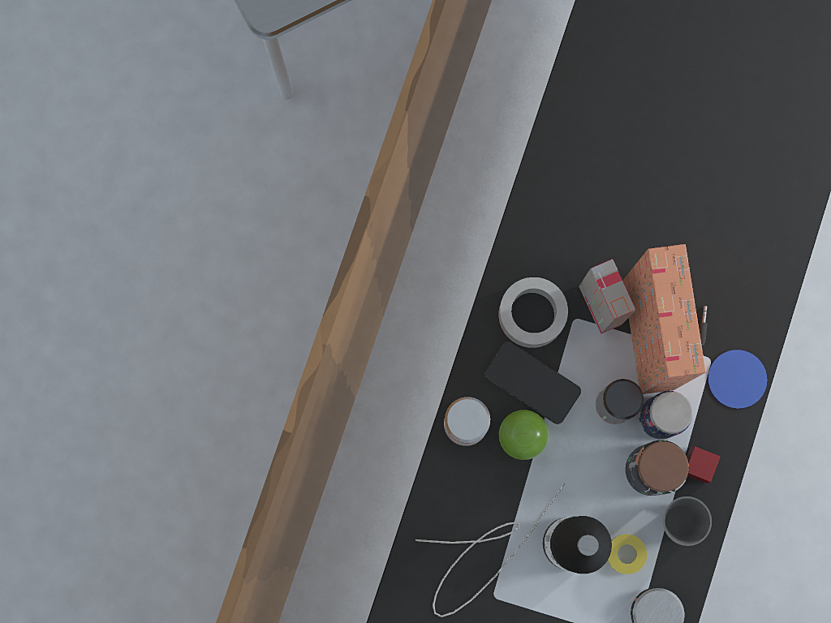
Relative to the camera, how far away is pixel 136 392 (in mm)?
3369

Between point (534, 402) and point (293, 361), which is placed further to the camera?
point (293, 361)

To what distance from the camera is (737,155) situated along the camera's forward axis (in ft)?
8.828

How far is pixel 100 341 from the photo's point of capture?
338.4 cm

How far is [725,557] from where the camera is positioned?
10.871 ft

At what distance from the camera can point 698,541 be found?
2.521 meters

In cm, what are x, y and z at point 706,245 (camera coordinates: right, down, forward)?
(50.0, -11.4, 266.9)

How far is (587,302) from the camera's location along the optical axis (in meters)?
2.648

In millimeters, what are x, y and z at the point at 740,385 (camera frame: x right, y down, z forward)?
(550, 126, 2631)

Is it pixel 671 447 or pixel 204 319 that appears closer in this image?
pixel 671 447

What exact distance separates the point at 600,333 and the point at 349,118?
1.042 meters

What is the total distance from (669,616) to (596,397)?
380 millimetres

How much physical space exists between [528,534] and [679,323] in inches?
19.08

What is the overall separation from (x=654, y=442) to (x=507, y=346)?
0.308 m

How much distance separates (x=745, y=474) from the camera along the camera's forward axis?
131.41 inches

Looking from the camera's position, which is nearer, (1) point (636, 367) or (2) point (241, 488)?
(1) point (636, 367)

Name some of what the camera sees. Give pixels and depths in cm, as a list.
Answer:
- box (664, 320): 234.6 cm
- jar (657, 468): 247.2 cm

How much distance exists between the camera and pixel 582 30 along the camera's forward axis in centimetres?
272.3
